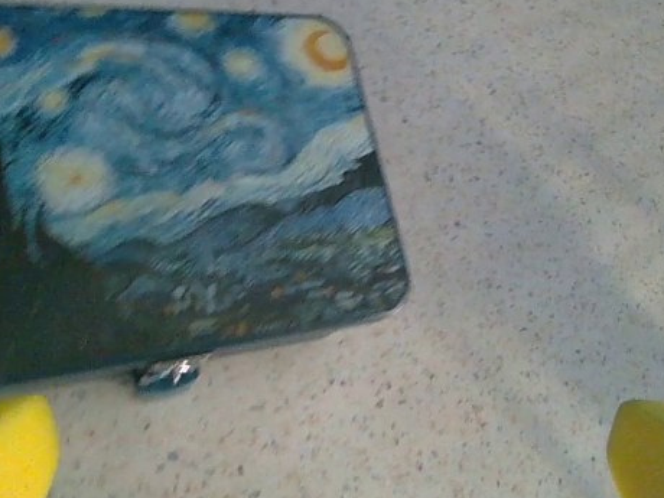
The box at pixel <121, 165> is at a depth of 0.185 m.
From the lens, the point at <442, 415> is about 0.283 m away.
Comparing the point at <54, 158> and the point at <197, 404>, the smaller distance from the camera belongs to the point at <54, 158>.
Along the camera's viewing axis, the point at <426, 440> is 0.277 m out.
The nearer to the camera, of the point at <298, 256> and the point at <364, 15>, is the point at <298, 256>.
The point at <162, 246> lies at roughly 0.183 m from the camera.
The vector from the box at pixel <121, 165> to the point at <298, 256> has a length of 0.067 m.
